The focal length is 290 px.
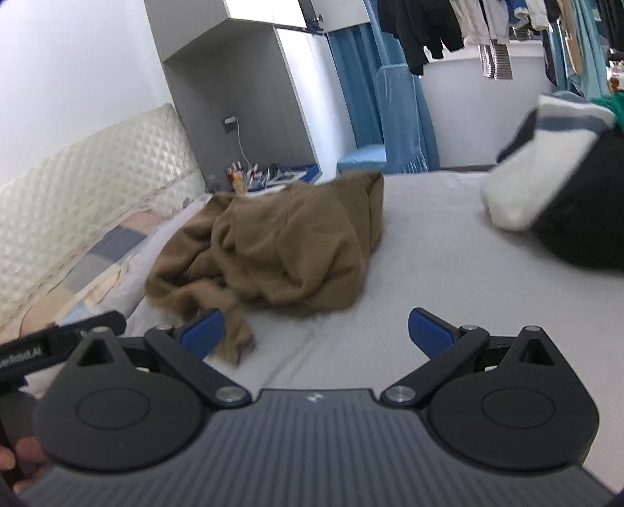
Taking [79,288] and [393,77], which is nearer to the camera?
[79,288]

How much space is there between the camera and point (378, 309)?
1.477 ft

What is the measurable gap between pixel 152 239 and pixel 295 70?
123.2 centimetres

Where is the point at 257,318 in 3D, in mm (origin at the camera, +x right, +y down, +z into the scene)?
(-112, 120, 514)

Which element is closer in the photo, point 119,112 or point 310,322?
point 310,322

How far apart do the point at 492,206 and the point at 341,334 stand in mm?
363

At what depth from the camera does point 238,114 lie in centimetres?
160.2

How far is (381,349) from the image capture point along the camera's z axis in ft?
1.261

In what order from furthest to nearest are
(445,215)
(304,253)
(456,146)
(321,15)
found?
(456,146)
(321,15)
(445,215)
(304,253)

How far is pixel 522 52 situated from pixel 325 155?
5.948 ft

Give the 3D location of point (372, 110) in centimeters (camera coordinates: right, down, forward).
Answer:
(43.0, -113.9, 212.7)

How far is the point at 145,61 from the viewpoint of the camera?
3.744 ft

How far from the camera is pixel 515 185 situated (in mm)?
421

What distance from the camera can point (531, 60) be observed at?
1419 mm

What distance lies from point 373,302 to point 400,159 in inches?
54.26

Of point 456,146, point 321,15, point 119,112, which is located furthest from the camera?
point 456,146

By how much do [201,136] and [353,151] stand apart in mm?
1214

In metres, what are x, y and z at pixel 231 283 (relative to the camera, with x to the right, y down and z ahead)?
(-0.171, 0.061, 0.549)

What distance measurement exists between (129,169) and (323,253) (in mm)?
1078

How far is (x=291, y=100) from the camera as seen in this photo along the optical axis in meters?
1.466

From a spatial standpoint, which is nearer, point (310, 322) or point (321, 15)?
point (310, 322)

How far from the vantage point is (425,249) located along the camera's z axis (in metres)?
0.543

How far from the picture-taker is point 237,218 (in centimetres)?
58.3
